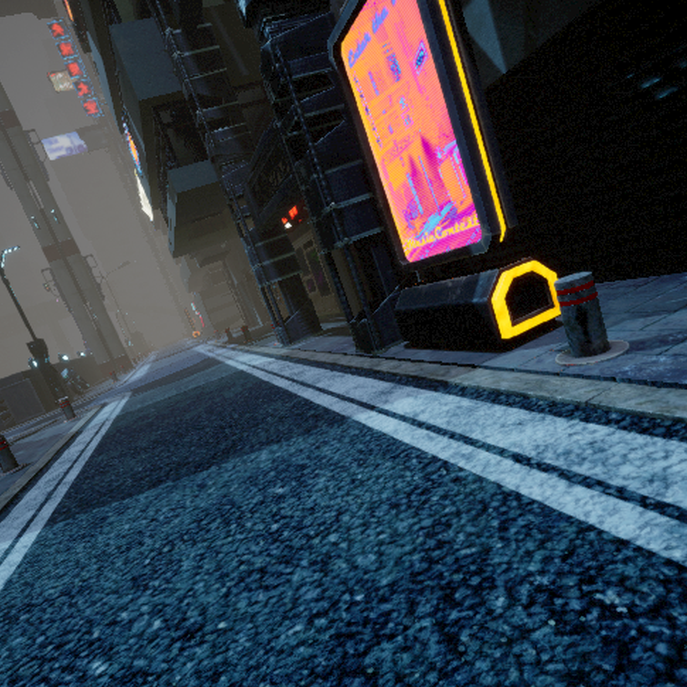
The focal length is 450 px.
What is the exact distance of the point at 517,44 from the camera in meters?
5.11

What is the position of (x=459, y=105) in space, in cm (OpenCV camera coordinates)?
(90, -185, 377)

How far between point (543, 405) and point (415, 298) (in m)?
2.41

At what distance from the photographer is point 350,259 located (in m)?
5.61

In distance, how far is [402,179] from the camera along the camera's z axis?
793cm

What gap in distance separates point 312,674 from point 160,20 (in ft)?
40.7

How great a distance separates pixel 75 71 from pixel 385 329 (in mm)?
49806

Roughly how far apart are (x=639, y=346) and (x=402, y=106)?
544 centimetres

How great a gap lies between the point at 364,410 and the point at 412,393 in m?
0.45

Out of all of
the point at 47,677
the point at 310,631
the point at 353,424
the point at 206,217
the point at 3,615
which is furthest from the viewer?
the point at 206,217

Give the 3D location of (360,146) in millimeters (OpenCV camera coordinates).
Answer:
(172, -2151, 5197)

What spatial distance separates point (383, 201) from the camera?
5.26 m

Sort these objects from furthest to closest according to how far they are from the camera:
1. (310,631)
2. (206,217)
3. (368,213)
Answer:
(206,217), (368,213), (310,631)

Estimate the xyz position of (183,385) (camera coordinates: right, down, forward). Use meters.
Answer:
(-3.79, 1.02, 10.43)

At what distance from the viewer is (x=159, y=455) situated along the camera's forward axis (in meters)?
4.88

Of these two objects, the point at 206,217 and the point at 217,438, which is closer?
the point at 217,438

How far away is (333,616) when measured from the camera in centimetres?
163

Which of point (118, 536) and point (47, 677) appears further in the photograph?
point (118, 536)

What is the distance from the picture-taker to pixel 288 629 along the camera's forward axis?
1635 millimetres

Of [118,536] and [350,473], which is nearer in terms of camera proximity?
[350,473]

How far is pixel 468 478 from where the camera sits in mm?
2281

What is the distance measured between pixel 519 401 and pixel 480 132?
2237 millimetres

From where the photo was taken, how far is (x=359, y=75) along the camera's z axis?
5136mm
